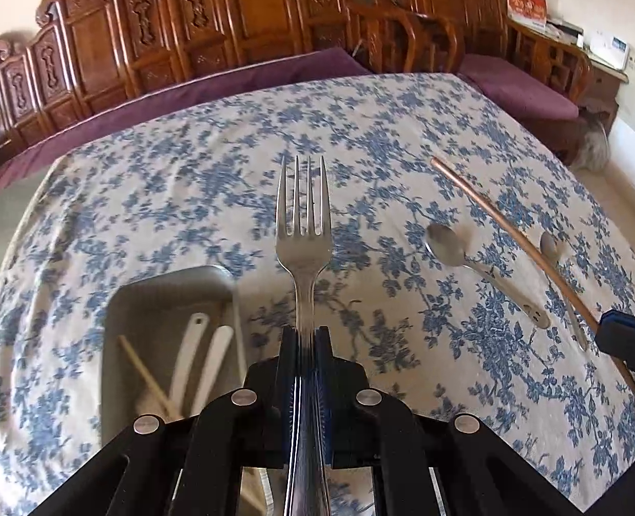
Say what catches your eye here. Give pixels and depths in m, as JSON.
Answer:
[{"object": "grey metal tray", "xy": [168, 288], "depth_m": 0.258}, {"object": "fork", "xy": [304, 252], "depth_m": 0.150}, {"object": "pale chopstick", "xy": [148, 378], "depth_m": 0.216}]

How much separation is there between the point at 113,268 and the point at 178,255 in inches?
3.60

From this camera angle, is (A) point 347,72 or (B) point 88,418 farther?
(A) point 347,72

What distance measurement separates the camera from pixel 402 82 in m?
0.59

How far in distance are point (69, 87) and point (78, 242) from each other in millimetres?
1134

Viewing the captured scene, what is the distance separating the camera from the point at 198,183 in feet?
1.33

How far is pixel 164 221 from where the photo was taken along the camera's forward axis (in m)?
0.36

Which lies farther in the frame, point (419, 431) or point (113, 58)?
point (113, 58)

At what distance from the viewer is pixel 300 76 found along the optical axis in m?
0.89

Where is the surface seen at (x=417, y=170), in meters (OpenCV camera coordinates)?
(0.134, -0.115, 0.394)

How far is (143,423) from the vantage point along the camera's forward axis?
65 millimetres

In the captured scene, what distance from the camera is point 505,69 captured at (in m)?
0.96

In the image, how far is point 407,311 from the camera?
0.899 ft

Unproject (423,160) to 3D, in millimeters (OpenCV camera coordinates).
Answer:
(148, -135, 408)

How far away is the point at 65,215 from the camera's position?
0.39 meters

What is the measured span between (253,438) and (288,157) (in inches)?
15.75

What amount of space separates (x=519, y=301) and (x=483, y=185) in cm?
17.6

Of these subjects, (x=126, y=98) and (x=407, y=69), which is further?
(x=126, y=98)
